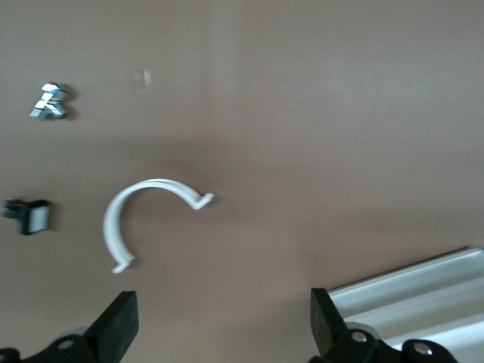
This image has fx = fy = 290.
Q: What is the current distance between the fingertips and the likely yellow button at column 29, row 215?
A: approximately 41.6 centimeters
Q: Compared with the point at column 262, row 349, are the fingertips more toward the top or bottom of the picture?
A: top
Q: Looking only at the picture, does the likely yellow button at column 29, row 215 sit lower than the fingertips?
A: no
